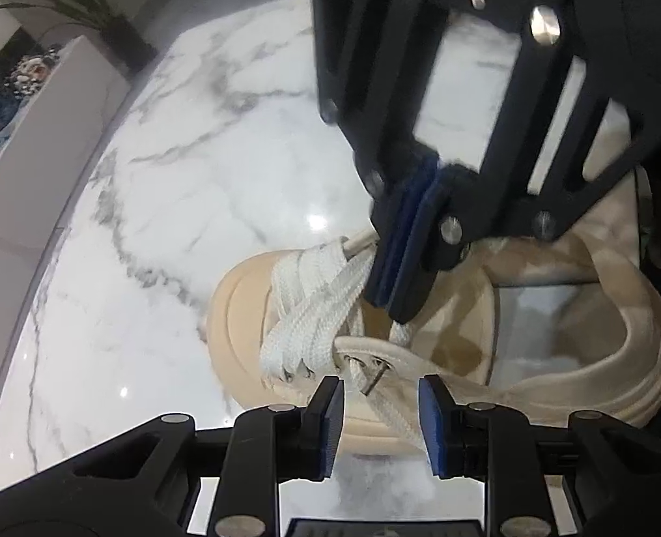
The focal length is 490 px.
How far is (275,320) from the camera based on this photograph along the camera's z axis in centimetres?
23.3

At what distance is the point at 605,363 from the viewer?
0.138 metres

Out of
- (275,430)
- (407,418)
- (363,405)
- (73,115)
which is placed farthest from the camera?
(73,115)

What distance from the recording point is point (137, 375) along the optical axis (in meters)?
0.356

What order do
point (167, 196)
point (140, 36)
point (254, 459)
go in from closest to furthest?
point (254, 459)
point (167, 196)
point (140, 36)

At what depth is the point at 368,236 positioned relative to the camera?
0.658ft

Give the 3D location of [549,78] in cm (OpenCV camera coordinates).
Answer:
(4.9, -4.4, 9.8)

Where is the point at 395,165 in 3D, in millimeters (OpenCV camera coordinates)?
(19, -31, 143)

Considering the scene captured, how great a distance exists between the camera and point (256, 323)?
24.6 cm

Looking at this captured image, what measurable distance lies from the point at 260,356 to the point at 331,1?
0.491 feet

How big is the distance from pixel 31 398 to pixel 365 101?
456mm

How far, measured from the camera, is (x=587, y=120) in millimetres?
95

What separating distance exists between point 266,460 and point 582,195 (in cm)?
9.1

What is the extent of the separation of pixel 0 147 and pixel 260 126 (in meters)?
1.278

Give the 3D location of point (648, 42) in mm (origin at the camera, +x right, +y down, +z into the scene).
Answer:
(67, -49, 80)

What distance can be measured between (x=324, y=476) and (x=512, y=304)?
137 mm

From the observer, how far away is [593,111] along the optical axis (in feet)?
0.307

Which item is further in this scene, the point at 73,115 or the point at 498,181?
the point at 73,115

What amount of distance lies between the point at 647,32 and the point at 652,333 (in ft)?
0.353

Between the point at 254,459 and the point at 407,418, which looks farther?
the point at 407,418

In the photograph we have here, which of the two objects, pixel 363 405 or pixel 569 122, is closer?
pixel 569 122

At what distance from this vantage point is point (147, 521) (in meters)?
0.059

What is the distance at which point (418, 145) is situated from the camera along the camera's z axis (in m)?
0.141
